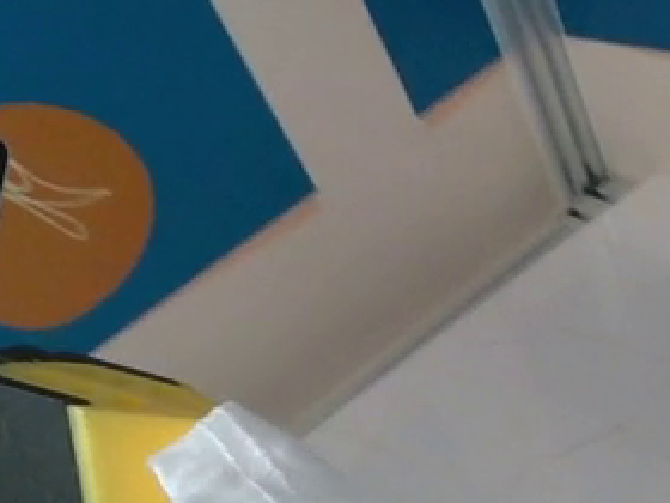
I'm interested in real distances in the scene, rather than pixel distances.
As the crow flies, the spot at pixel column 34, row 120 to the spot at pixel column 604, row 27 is 0.436m.
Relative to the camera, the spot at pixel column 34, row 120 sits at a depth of 0.666m.
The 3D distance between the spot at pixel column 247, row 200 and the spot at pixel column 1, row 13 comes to 0.217m.
